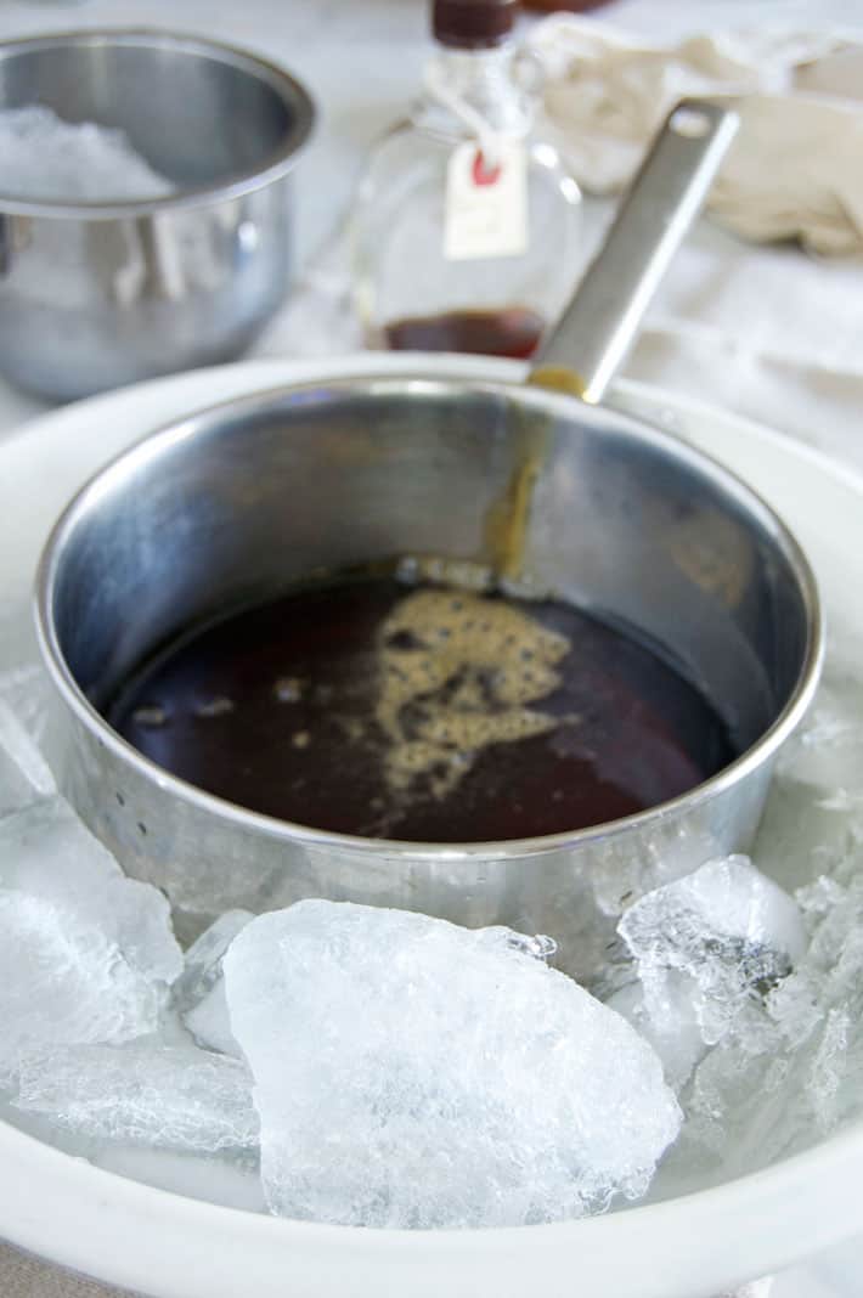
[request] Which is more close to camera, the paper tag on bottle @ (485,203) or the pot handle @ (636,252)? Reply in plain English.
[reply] Between the paper tag on bottle @ (485,203) and the pot handle @ (636,252), the lens is nearest to the pot handle.
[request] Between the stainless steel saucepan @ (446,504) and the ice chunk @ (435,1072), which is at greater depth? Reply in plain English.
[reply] Given the stainless steel saucepan @ (446,504) and the ice chunk @ (435,1072), the farther one from the lens is the stainless steel saucepan.
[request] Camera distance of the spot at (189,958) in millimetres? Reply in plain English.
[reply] Measured from the camera, the spot at (189,958) is 518 millimetres away.
